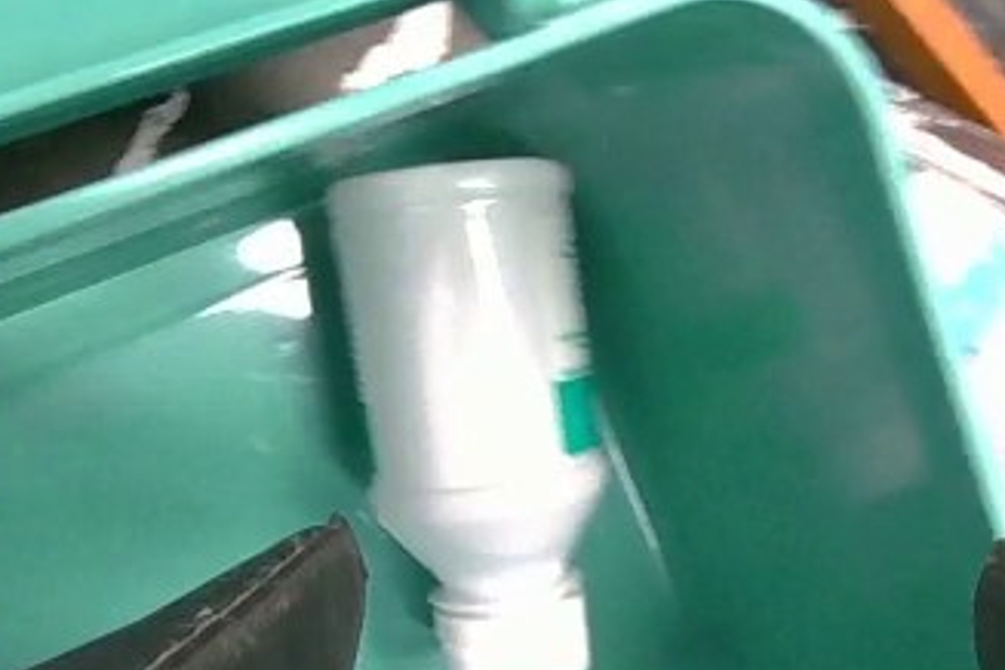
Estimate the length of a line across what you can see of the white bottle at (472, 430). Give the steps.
True size ≈ 4.1 cm
Opposite edges: (372, 444), (594, 415)
Size in pixels = √((594 − 372)² + (444 − 415)²) = 224 px
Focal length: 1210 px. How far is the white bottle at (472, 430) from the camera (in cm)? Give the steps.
Depth = focal length × true size ÷ size in pixels = 1210 × 4.1 ÷ 224 = 22.1 cm
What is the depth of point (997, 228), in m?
0.289
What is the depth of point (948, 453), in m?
0.167
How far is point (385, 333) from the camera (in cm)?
21.4
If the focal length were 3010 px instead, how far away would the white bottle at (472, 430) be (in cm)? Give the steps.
Depth = focal length × true size ÷ size in pixels = 3010 × 4.1 ÷ 224 = 55.1 cm
